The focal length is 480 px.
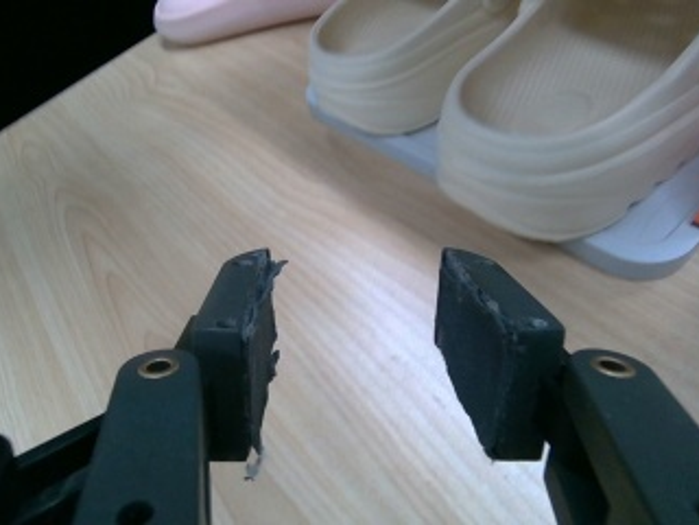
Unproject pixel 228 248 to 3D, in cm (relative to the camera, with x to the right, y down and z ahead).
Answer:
(-7.0, -0.8, 26.9)

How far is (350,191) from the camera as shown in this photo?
0.899 feet

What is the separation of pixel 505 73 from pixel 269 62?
0.220 meters

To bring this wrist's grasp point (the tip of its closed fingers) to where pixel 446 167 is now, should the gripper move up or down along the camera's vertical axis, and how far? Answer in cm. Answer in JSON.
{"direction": "up", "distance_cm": 5.0}

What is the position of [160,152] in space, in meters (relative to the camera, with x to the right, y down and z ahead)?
(-0.139, -0.081, 0.339)

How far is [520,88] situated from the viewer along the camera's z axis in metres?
0.225

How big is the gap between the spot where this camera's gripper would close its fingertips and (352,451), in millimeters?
102

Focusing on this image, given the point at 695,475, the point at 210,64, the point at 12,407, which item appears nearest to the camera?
the point at 695,475

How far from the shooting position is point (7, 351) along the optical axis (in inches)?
10.23

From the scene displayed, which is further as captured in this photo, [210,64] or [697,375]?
[210,64]

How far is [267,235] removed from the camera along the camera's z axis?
0.268m

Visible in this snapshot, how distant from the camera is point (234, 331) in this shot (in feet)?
0.240

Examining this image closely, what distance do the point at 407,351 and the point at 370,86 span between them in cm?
13.7

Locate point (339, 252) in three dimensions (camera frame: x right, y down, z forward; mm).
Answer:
(-6, -5, 250)

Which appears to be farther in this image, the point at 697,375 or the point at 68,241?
the point at 68,241

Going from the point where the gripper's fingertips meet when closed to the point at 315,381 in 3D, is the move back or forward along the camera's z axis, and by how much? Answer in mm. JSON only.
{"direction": "forward", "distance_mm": 97}

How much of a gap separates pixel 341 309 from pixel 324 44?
0.495ft

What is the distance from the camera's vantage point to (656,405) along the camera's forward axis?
64 mm

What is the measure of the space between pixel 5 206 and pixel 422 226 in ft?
1.048

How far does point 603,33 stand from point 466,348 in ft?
0.710

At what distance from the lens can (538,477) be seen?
171mm

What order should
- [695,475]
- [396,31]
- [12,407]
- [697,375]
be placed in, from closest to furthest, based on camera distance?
1. [695,475]
2. [697,375]
3. [12,407]
4. [396,31]

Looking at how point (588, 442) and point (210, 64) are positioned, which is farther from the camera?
point (210, 64)

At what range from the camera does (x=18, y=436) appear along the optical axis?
0.738 ft

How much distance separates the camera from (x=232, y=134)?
333mm

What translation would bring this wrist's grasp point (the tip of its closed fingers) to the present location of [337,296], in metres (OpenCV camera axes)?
(-0.007, 0.008, 0.121)
